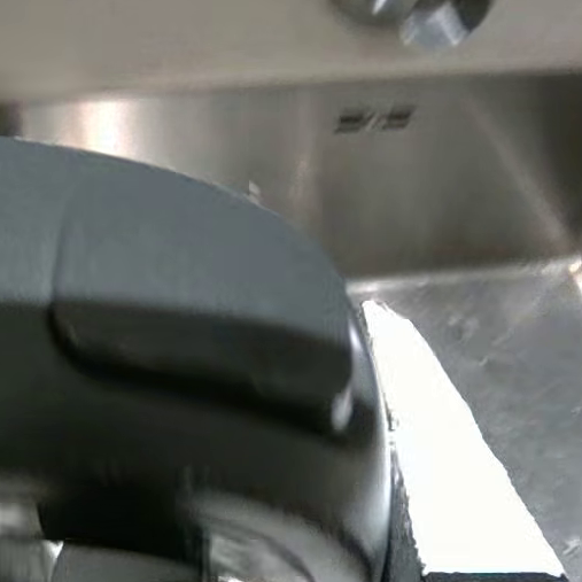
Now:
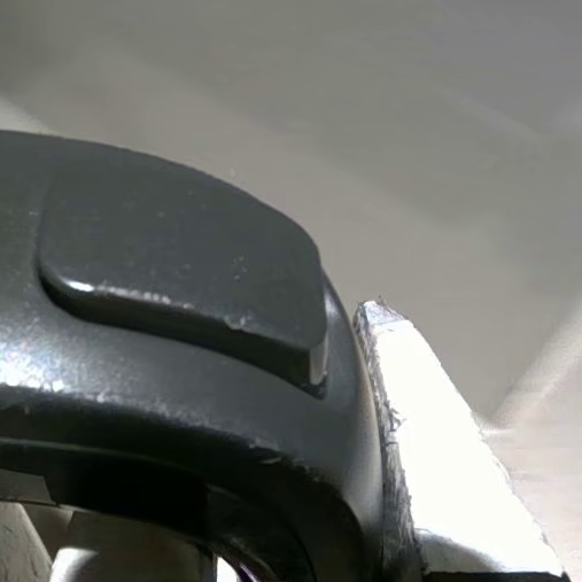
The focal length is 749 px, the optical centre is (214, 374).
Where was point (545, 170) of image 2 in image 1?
out of view
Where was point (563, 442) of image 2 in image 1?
out of view
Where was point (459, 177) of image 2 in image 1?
out of view
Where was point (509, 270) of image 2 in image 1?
out of view
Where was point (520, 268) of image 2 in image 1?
out of view
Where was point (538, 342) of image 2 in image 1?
out of view
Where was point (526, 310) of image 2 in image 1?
out of view
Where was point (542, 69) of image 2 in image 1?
out of view
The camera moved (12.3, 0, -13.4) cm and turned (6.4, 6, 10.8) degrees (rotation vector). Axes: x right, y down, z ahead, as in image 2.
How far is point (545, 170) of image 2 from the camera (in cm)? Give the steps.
Same point in image 1: out of view, so can't triangulate
Depth ≈ 43.8 cm
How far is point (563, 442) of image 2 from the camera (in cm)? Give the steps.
Same point in image 1: out of view, so can't triangulate
Depth ≈ 49.7 cm
